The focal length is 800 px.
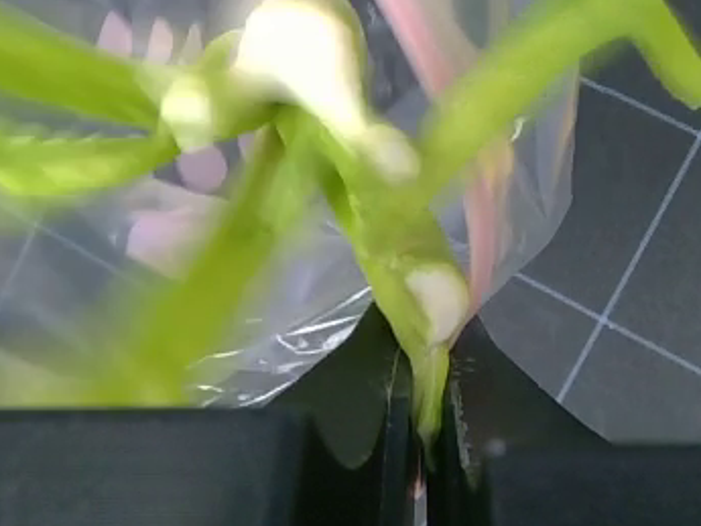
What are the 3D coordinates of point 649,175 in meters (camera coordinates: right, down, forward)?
(0.154, -0.045, 0.396)

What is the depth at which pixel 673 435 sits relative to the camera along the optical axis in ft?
1.325

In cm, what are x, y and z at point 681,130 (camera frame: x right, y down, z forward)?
(17.0, -6.7, 38.9)

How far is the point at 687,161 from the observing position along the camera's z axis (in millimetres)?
390

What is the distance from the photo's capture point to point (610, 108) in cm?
39.8

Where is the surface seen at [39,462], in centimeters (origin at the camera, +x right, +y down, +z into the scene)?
(-1.4, 0.9, 3.8)

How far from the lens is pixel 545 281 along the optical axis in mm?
415

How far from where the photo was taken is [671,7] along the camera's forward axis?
385 millimetres

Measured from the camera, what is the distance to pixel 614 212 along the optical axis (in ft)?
1.320

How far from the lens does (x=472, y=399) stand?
0.087m

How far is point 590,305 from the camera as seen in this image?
0.410 m

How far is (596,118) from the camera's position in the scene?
400mm
